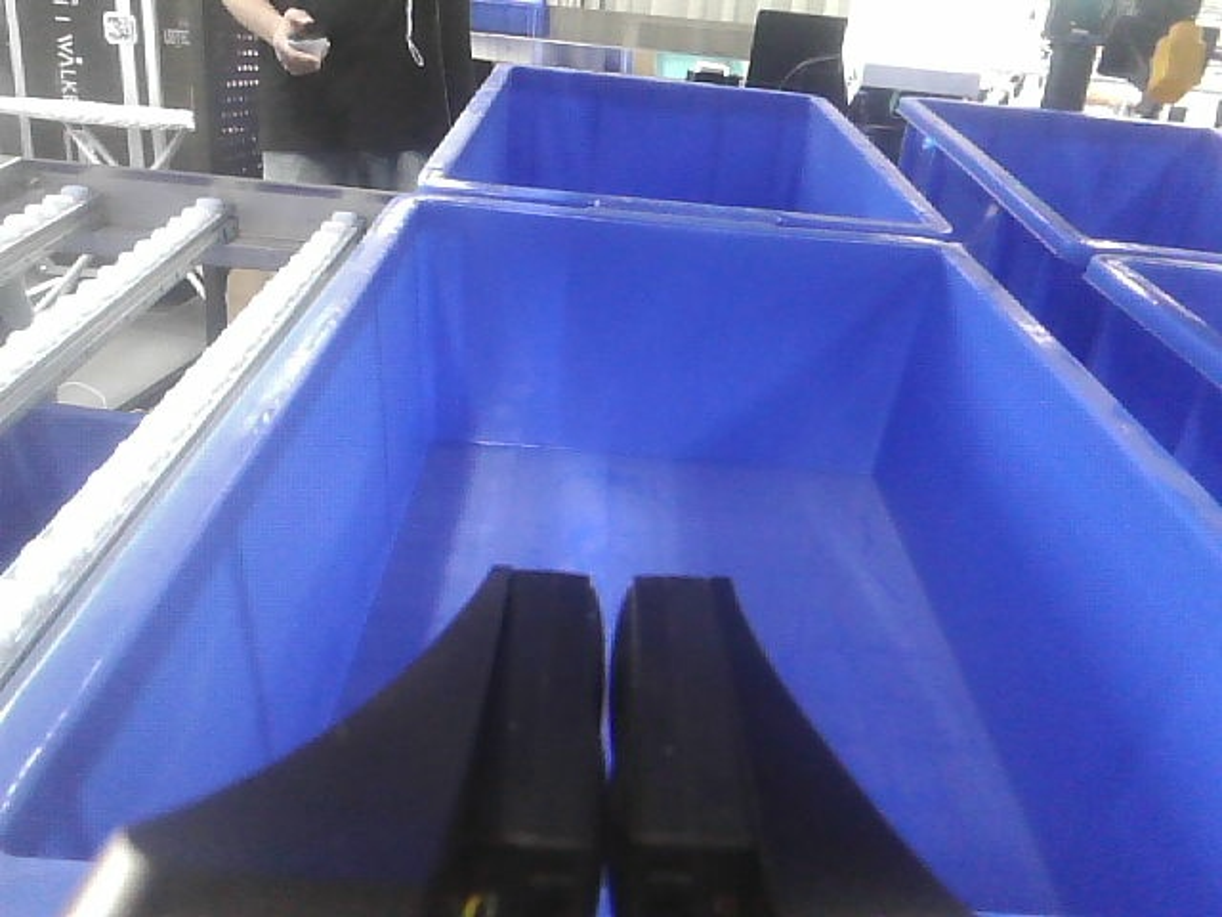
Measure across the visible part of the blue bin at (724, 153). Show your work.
Actual span ~ 34.4 cm
Edges: (454, 127), (899, 170)
Span in the image = sqrt((899 - 454)**2 + (170 - 127)**2) = 447 px
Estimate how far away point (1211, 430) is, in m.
0.466
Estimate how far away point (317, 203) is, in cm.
103.2
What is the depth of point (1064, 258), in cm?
61.0
